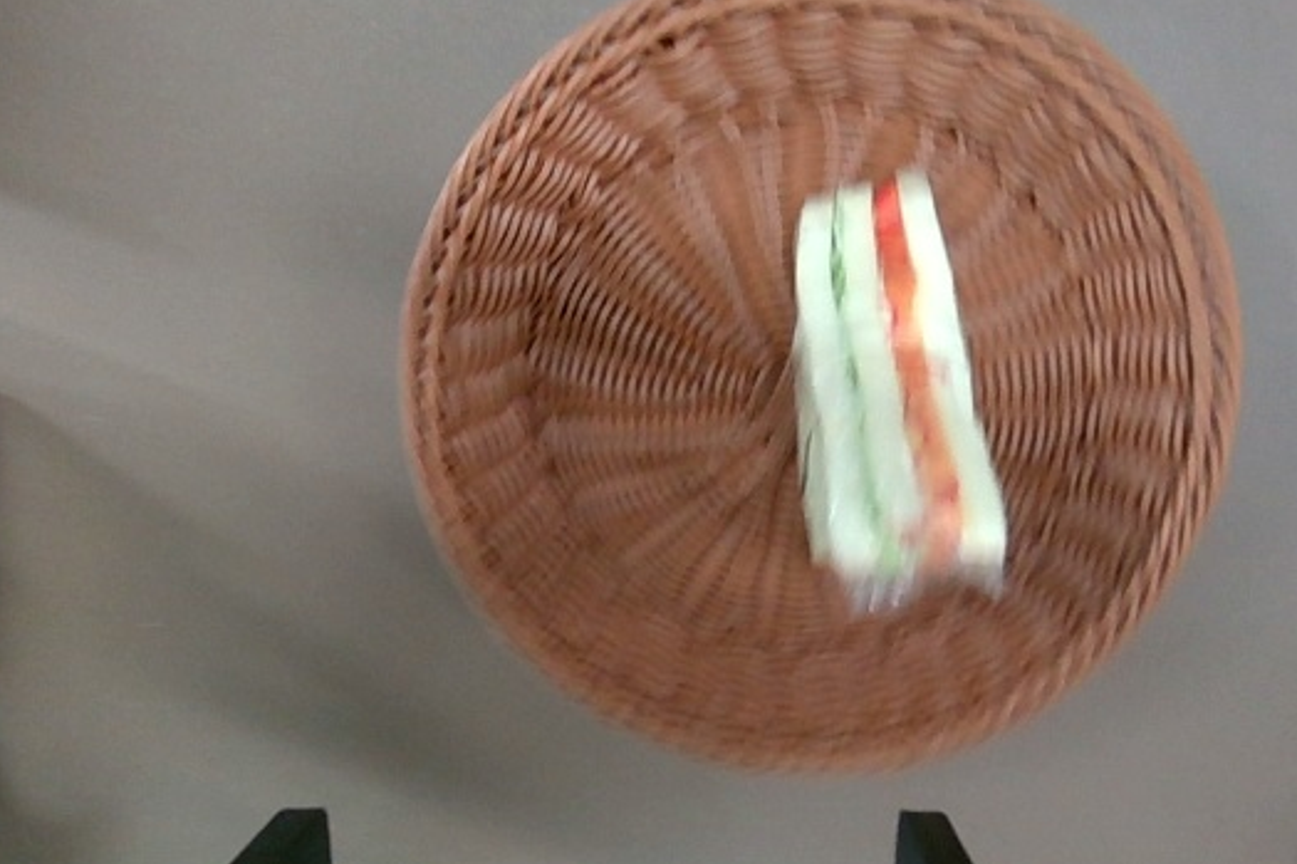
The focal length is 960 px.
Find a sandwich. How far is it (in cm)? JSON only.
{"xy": [899, 382], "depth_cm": 29.4}
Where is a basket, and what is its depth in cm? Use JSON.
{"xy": [587, 404], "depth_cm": 39.5}
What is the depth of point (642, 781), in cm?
47.1
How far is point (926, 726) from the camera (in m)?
0.381
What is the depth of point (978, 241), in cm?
35.4
